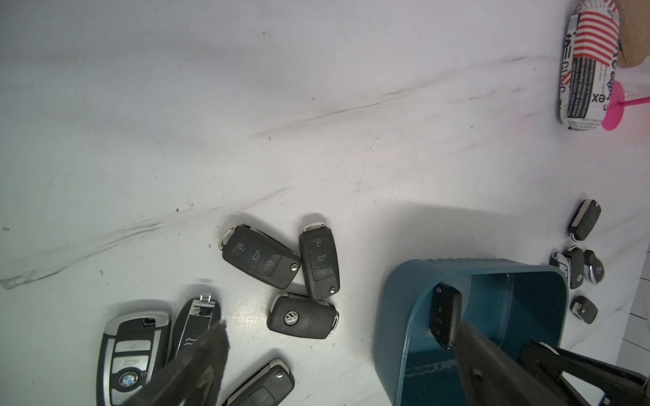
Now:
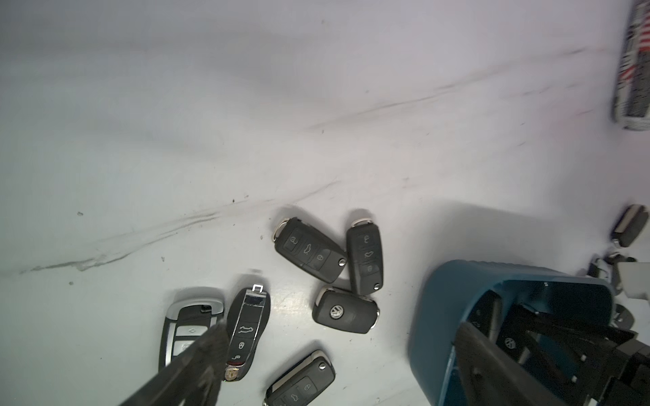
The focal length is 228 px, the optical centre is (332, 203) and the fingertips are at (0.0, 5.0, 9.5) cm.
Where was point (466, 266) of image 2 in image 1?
[422, 265]
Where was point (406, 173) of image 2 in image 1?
[359, 177]
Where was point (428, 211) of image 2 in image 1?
[384, 213]
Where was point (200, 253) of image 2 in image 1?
[143, 264]
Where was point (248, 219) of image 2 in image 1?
[195, 227]
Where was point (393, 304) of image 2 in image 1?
[354, 307]
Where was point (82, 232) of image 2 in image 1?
[9, 249]
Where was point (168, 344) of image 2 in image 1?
[106, 361]
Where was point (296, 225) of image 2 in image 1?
[244, 231]
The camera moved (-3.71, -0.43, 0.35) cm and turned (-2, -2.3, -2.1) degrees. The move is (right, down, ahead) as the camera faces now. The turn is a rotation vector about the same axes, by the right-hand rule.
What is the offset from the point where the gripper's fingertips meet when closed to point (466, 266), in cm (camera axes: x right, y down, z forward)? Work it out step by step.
In image 1: (422, 265)
Lens distortion: small
With the camera's turn undone = (422, 265) rotated by (2, 2.3, 2.1) degrees = (430, 261)
Parallax in x = 430 - 466 = -36 px
Pixels from centre = 430 - 332 = 98 px
Depth = (focal length · move right - pixels from centre · move ahead) / parallax = (228 · (-3.71) - 98 · 0.35) / (-36) = (-845.88 - 34.3) / (-36) = -880.18 / (-36) = 24.4 cm
Right of the camera ≈ 14.3 cm
Down from the camera ≈ 6.3 cm
From the fingertips = (right, down, depth) - fingertips = (14.3, 6.3, 24.4) - (0.0, 5.0, 9.5) = (14.3, 1.3, 14.9) cm
Would closing now pinch that exact spot? no
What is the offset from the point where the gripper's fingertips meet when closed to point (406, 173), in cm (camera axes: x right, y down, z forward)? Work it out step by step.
In image 1: (359, 177)
Lens distortion: small
With the camera's turn undone = (359, 177) rotated by (2, 2.3, 2.1) degrees = (370, 170)
Parallax in x = 370 - 406 = -36 px
Pixels from centre = 370 - 332 = 38 px
Depth = (focal length · move right - pixels from centre · move ahead) / parallax = (228 · (-3.71) - 38 · 0.35) / (-36) = (-845.88 - 13.3) / (-36) = -859.18 / (-36) = 23.9 cm
Right of the camera ≈ 7.7 cm
Down from the camera ≈ -2.9 cm
From the fingertips = (right, down, depth) - fingertips = (7.7, -2.9, 23.9) - (0.0, 5.0, 9.5) = (7.7, -7.9, 14.4) cm
Would closing now pinch that exact spot? no
